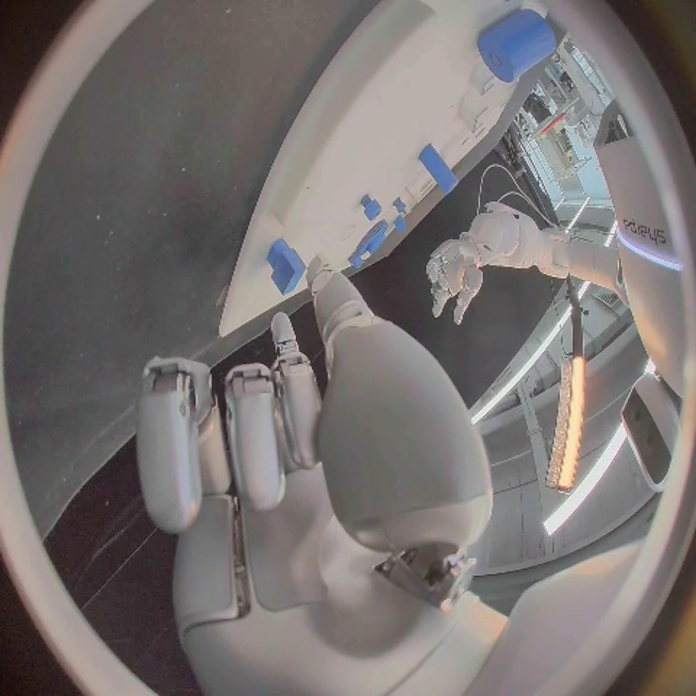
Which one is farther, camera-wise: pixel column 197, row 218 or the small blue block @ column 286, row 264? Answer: Probably the small blue block @ column 286, row 264.
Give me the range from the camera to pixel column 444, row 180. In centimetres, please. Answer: That's 12.8 cm.
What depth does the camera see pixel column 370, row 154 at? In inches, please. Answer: About 3.7 in from the camera.
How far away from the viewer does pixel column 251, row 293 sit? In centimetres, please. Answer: Looks like 15.8 cm.
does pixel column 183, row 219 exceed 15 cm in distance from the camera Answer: Nope
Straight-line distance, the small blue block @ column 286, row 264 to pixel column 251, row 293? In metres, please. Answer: Close to 0.054 m.
